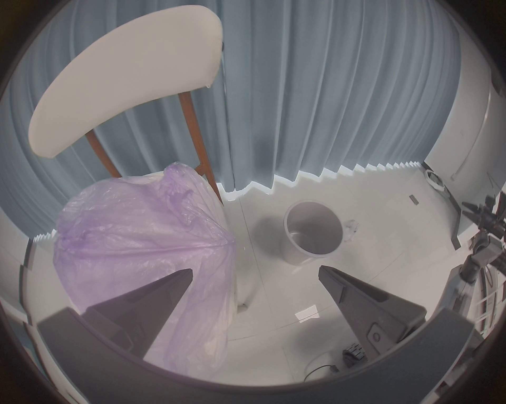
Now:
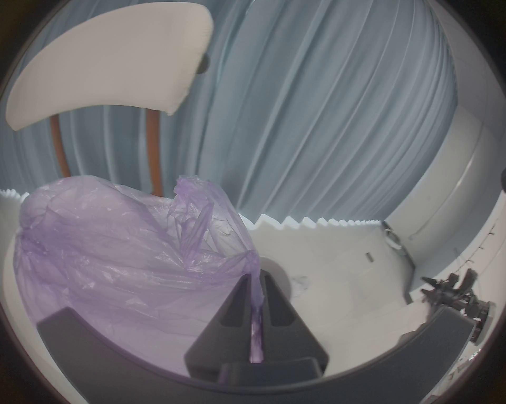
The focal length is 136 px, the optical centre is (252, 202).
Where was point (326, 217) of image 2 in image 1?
[362, 163]
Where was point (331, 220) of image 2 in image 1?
[368, 166]
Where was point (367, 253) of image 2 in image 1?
[411, 196]
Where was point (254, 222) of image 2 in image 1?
[292, 179]
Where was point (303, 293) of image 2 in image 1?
[353, 239]
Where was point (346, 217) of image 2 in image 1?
[383, 161]
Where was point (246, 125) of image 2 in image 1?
[260, 88]
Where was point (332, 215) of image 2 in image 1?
[368, 160]
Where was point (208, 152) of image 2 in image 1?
[235, 121]
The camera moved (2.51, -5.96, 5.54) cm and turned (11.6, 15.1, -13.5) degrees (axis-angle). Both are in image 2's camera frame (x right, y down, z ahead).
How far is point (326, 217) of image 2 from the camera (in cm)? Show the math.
In image 1: (362, 163)
Lens distortion: too large to triangulate
Estimated depth ≈ 120.4 cm
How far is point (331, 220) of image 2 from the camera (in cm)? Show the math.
In image 1: (368, 166)
Lens distortion: too large to triangulate
Estimated depth ≈ 133.5 cm
